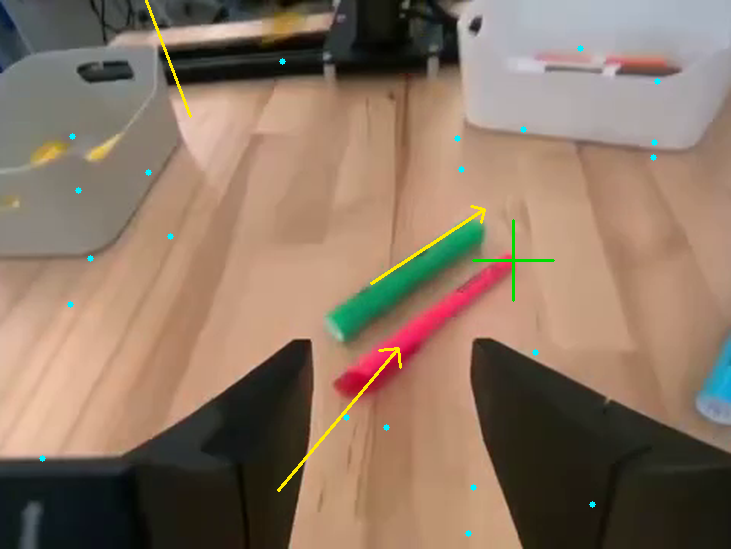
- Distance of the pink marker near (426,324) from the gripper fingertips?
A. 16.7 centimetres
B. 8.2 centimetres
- A
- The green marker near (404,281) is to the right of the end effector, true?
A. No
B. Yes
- B
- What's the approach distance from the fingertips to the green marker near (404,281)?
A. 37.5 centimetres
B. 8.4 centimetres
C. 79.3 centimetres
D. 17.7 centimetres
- D
